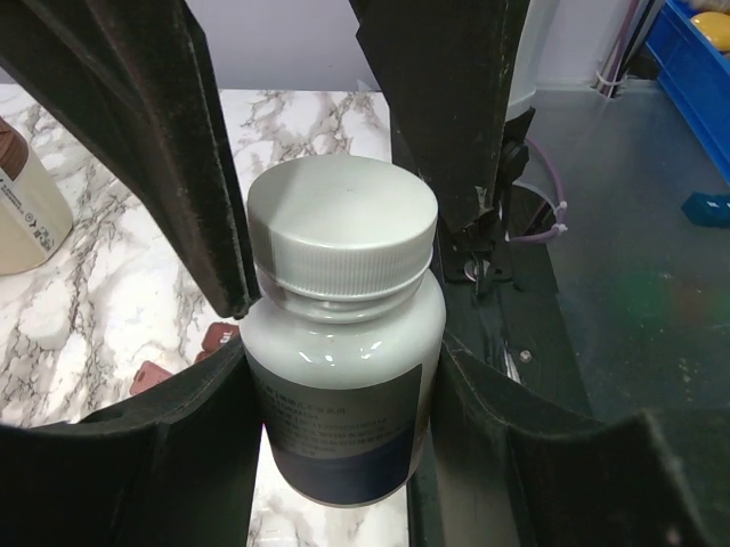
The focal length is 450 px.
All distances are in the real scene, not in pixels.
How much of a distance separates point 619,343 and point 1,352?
55.9 cm

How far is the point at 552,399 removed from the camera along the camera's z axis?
0.377 meters

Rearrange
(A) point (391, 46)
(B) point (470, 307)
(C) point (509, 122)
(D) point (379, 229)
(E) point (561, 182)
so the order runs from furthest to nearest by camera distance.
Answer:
(E) point (561, 182)
(B) point (470, 307)
(C) point (509, 122)
(A) point (391, 46)
(D) point (379, 229)

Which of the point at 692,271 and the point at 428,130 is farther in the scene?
the point at 692,271

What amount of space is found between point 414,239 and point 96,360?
40.2cm

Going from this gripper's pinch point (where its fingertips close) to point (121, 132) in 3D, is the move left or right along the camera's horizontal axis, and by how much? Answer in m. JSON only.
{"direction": "left", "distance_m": 0.039}

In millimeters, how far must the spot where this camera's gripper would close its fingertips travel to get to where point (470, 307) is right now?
304

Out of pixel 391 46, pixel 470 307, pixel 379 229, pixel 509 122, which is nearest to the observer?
pixel 379 229

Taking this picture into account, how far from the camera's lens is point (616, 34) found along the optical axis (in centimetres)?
63.0

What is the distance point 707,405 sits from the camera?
37.9 centimetres

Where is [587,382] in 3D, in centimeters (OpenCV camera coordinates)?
(19.3, 9.1, 38.8)

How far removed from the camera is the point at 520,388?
0.091 metres

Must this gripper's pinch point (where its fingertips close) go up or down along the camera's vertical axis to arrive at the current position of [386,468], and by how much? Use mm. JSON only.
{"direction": "down", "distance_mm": 31}

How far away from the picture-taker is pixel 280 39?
640 mm

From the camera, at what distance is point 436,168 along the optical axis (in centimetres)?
11.8

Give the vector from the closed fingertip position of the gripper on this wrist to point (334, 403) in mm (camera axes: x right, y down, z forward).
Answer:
(-1, 8, -54)

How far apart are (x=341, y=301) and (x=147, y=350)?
1.222ft

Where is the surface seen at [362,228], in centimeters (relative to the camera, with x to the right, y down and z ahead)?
(-0.1, -0.9, 8.1)

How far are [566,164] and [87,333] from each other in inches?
22.36

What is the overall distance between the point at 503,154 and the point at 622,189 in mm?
247

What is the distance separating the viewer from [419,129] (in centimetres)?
11.8

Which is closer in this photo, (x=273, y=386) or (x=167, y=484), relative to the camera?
(x=167, y=484)

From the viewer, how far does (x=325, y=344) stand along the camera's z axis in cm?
9.1

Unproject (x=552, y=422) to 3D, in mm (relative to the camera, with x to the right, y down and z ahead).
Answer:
(29, 22, 69)

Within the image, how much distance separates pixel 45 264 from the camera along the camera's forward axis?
45.0 centimetres

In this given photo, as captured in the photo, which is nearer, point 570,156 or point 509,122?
point 509,122
